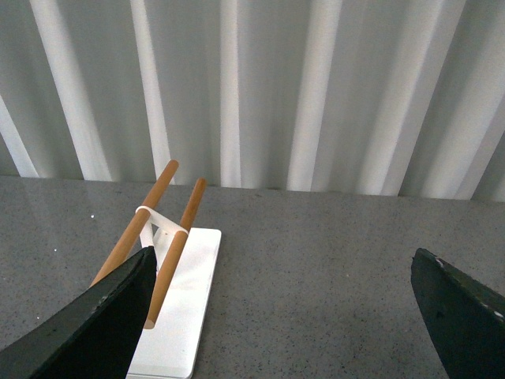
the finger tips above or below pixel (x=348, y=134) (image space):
Below.
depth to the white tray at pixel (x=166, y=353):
36 centimetres.
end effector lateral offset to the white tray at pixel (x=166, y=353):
Left 11 centimetres.
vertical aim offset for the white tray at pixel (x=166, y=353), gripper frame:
Down 27 centimetres.
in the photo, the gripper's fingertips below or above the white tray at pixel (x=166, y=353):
Above.
